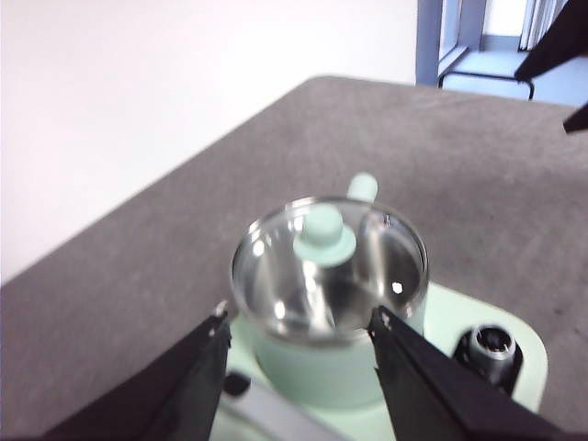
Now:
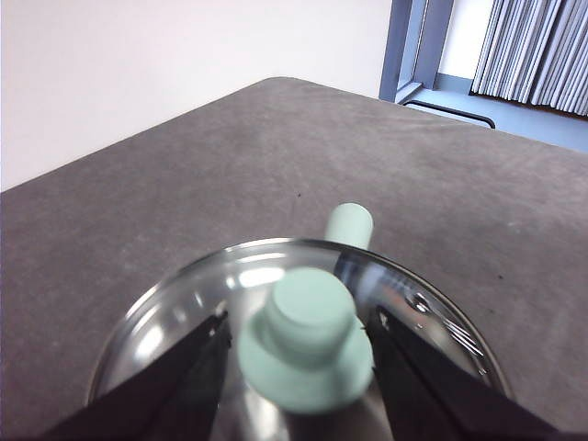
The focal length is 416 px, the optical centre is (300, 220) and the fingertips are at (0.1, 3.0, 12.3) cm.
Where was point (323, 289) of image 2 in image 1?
[328, 213]
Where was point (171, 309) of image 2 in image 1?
[265, 234]
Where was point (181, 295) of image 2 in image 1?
[268, 229]
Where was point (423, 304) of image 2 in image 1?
[388, 223]
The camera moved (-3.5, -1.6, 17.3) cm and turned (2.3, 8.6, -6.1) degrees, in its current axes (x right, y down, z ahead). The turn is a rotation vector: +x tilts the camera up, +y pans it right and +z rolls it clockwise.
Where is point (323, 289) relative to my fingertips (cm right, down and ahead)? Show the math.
Match in image 1: (328, 213)
Lens distortion: small
Corrected for the turn = (328, 213) rotated by (-2.3, -8.6, 6.1) degrees = (265, 229)
Parallax in y = 229 - 289 = -60 px
Pixels from centre = 229 - 220 = 9 px
Depth = (focal length · move down - pixels from centre · move ahead) / parallax = (416 · (-1.6) - 9 · 17.3) / (-60) = (-665.6 - 155.7) / (-60) = -821.3 / (-60) = 13.7 cm
Right of the camera = (x - centre x) · depth / focal length = (323 - 300) · 13.7 / 416 = 0.8 cm
Down from the camera = (y - centre y) · depth / focal length = (289 - 220) · 13.7 / 416 = 2.3 cm
Offset = (right, down, depth) - fingertips = (0.8, 2.3, 13.7) - (0.1, 3.0, 12.3) = (0.7, -0.7, 1.4) cm
Is that point where the fingertips would close? no
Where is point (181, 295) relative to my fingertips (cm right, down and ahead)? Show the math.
Match in image 1: (268, 229)
Lens distortion: small
Corrected for the turn = (268, 229) rotated by (-2.3, -8.6, 6.1) degrees = (202, 239)
Parallax in y = 239 - 295 = -56 px
Pixels from centre = 239 - 220 = 19 px
Depth = (focal length · move down - pixels from centre · move ahead) / parallax = (416 · (-1.6) - 19 · 17.3) / (-56) = (-665.6 - 328.7) / (-56) = -994.3 / (-56) = 17.8 cm
Right of the camera = (x - centre x) · depth / focal length = (181 - 300) · 17.8 / 416 = -5.1 cm
Down from the camera = (y - centre y) · depth / focal length = (295 - 220) · 17.8 / 416 = 3.2 cm
Offset = (right, down, depth) - fingertips = (-5.1, 3.2, 17.8) - (0.1, 3.0, 12.3) = (-5.2, 0.2, 5.5) cm
Is that point where the fingertips would close? no
